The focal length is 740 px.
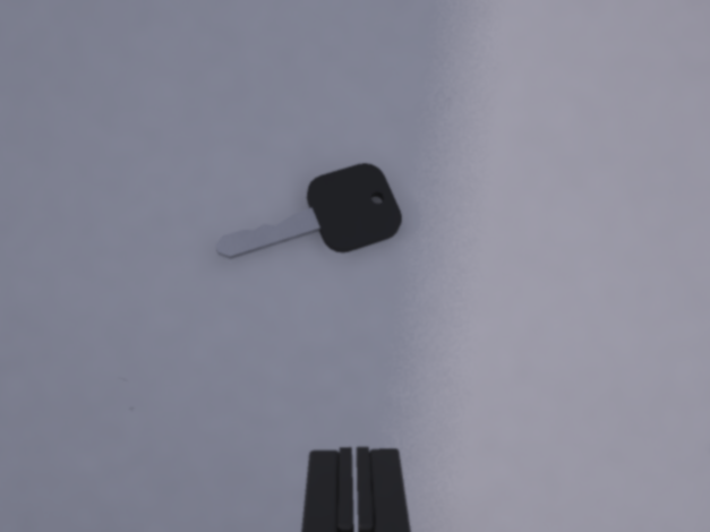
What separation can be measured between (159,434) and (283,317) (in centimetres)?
4.7

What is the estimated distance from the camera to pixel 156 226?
222 mm

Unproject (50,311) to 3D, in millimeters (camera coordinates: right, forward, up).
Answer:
(-86, 209, -13)

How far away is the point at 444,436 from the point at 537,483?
29mm

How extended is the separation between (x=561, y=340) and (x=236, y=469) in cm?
10.4

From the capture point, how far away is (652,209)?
247mm

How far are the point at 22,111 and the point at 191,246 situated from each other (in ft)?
0.229

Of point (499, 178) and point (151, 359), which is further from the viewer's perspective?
point (499, 178)

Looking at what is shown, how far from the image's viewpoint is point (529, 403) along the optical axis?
21.8cm

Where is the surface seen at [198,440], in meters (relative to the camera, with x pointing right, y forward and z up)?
(-0.043, 0.202, -0.048)

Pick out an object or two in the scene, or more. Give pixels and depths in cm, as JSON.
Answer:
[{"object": "key", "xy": [330, 215], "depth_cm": 22.7}]

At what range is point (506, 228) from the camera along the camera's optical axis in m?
0.237

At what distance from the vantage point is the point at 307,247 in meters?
0.226

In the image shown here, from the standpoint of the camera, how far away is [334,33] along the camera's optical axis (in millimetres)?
255

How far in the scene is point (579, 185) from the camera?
0.246 meters

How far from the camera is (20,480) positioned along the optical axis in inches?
7.59

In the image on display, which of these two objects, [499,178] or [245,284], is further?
[499,178]

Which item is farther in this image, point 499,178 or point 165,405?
point 499,178
